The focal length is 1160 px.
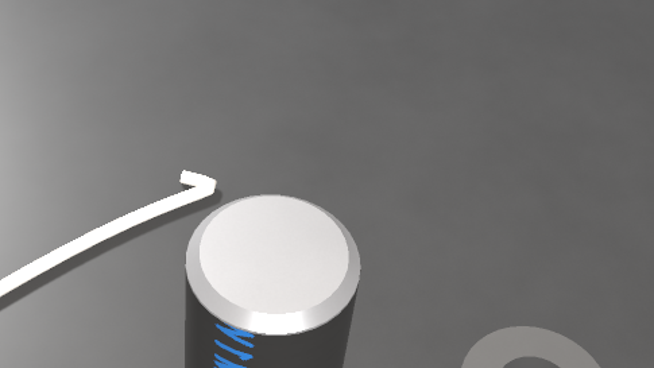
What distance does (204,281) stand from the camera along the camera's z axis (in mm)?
342

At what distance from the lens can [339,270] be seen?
1.143ft

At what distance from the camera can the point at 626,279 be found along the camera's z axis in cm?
52.9

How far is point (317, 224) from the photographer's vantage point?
0.359 m

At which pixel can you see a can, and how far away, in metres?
[264,349], 0.342 metres

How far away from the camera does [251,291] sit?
34.0cm

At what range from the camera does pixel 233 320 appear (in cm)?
33.7

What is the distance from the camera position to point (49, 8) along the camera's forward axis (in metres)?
0.614

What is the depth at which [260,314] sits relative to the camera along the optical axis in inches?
13.22
